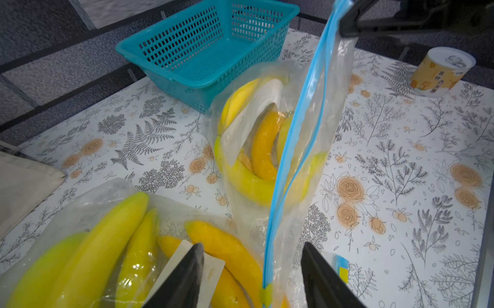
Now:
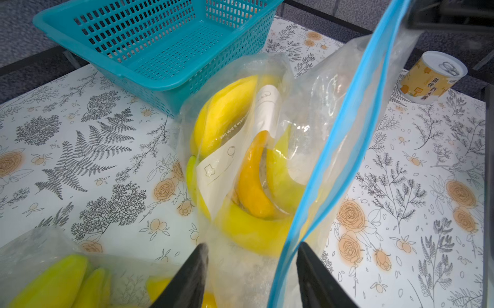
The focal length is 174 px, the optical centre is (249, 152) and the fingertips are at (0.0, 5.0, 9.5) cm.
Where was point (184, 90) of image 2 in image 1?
[214, 89]
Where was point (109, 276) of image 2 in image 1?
[159, 217]
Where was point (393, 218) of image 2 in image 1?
[391, 193]
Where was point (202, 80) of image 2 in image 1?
[227, 82]
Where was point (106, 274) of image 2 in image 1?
[158, 214]
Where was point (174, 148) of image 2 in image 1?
[205, 136]
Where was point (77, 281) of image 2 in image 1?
[141, 212]
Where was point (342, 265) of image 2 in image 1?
[339, 226]
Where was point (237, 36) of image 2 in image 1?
[254, 47]
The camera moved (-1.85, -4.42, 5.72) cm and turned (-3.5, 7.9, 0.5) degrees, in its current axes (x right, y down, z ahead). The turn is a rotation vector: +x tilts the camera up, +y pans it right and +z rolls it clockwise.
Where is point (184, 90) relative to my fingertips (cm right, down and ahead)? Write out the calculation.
In image 1: (214, 89)
Lens distortion: small, but non-square pixels can throw off triangulation
Depth by eye ≈ 23.1 cm
Right of the camera ≈ -8.6 cm
Down from the camera ≈ -7.8 cm
From the fingertips = (right, down, depth) - fingertips = (-8.6, -7.8, 23.1) - (0.0, 5.0, 9.5) = (-8.6, -12.8, 13.6) cm
Between the fingers? no
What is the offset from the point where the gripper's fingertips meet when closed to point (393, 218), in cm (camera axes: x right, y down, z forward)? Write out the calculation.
In image 1: (391, 193)
Lens distortion: small
With the camera's turn undone = (391, 193) rotated by (3.5, -7.9, -0.5) degrees = (354, 178)
Parallax in y = 178 - 218 = -40 px
Pixels from centre = 178 - 152 = 26 px
Depth = (focal length · move down - pixels from centre · move ahead) / parallax = (174 · (-4.42) - 26 · 5.72) / (-40) = (-769.08 - 148.72) / (-40) = -917.8 / (-40) = 22.9 cm
Right of the camera ≈ 19.0 cm
Down from the camera ≈ 8.2 cm
From the fingertips = (right, down, depth) - fingertips = (19.0, 8.2, 22.9) - (0.0, 5.0, 9.5) = (19.0, 3.2, 13.4) cm
Between the fingers? no
